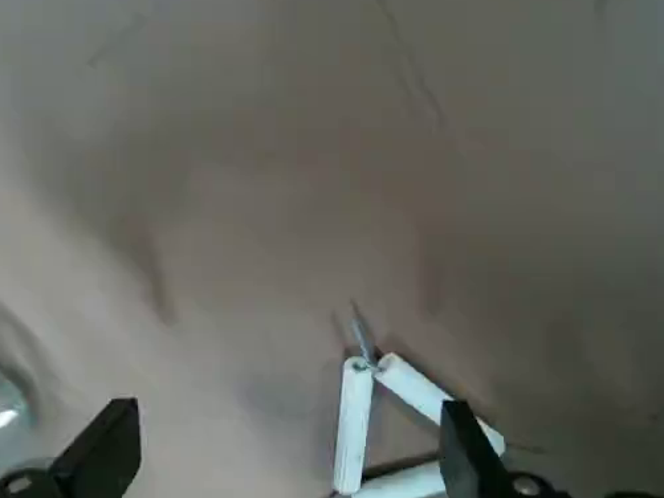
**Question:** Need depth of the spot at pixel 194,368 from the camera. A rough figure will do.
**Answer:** roughly 0.18 m

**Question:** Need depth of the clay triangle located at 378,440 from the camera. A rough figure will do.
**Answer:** roughly 0.20 m

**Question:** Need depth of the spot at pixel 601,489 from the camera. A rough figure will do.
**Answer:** roughly 0.20 m

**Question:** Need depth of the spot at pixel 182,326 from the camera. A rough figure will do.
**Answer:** roughly 0.18 m

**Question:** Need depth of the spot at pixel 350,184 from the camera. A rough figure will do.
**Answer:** roughly 0.16 m

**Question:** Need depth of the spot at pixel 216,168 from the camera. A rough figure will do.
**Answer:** roughly 0.16 m

